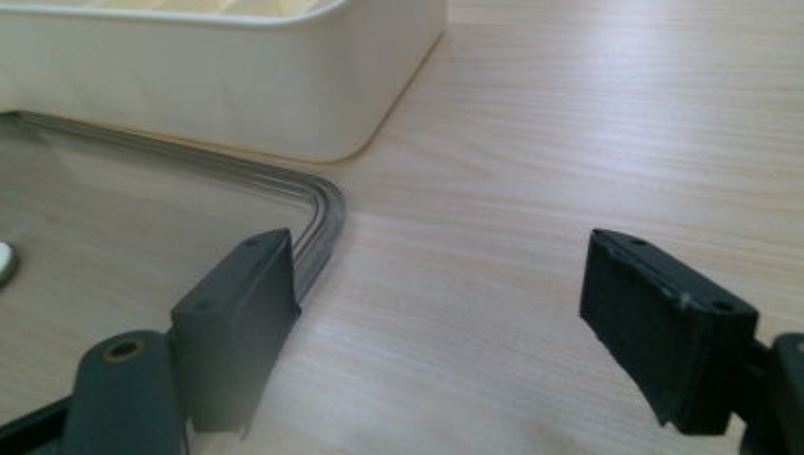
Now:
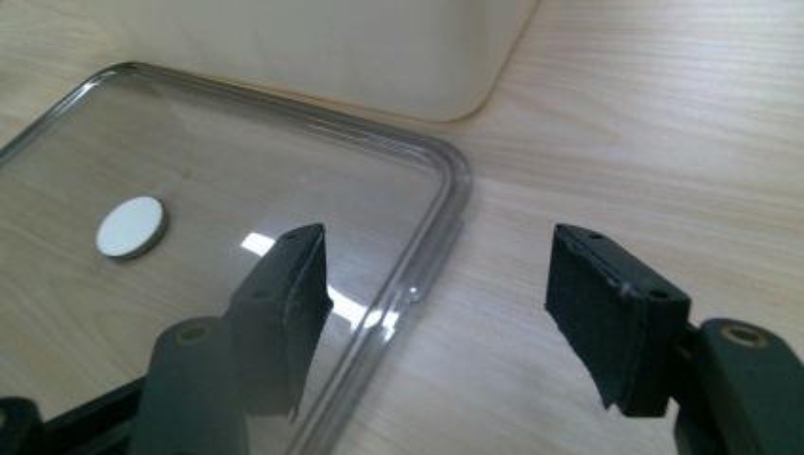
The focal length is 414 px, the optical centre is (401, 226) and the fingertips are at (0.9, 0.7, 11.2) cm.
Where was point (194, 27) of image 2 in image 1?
[77, 72]
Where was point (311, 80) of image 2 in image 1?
[196, 124]
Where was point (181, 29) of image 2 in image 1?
[64, 74]
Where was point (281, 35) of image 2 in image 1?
[161, 78]
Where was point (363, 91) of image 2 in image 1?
[244, 134]
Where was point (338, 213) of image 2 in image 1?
[208, 250]
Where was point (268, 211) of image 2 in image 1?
[135, 252]
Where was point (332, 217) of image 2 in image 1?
[202, 254]
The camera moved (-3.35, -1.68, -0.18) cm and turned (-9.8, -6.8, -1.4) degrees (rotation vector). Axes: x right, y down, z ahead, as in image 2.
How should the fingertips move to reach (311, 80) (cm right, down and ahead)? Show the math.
Match in image 1: (196, 124)
Lens distortion: small
Corrected for the turn = (196, 124) rotated by (9.8, 6.8, 1.4) degrees = (248, 48)
Disparity in x = 248 - 311 = -63 px
Pixels from centre = 248 - 401 = -153 px
Depth = (focal length * move right - pixels from centre * move ahead) / disparity = (414 * (-3.35) - (-153) * (-0.18)) / (-63) = (-1386.9 - 27.54) / (-63) = -1414.44 / (-63) = 22.5 cm
Right of the camera = (x - centre x) * depth / focal length = (311 - 401) * 22.5 / 414 = -4.9 cm
Down from the camera = (y - centre y) * depth / focal length = (80 - 226) * 22.5 / 414 = -7.9 cm
Offset = (right, down, depth) - fingertips = (-4.9, -7.9, 22.5) - (0.9, 0.7, 11.2) = (-5.8, -8.6, 11.3) cm
Would the fingertips close on that exact spot? no
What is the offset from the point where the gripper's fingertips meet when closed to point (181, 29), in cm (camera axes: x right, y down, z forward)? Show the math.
Match in image 1: (64, 74)
Lens distortion: small
Corrected for the turn = (64, 74) rotated by (9.8, 6.8, 1.4) degrees = (121, -3)
Disparity in x = 121 - 181 = -60 px
Pixels from centre = 121 - 401 = -280 px
Depth = (focal length * move right - pixels from centre * move ahead) / disparity = (414 * (-3.35) - (-280) * (-0.18)) / (-60) = (-1386.9 - 50.4) / (-60) = -1437.3 / (-60) = 24.0 cm
Right of the camera: about -12.9 cm
Down from the camera: about -11.6 cm
Offset = (right, down, depth) - fingertips = (-12.9, -11.6, 24.0) - (0.9, 0.7, 11.2) = (-13.8, -12.3, 12.8) cm
Would the fingertips close on that exact spot? no
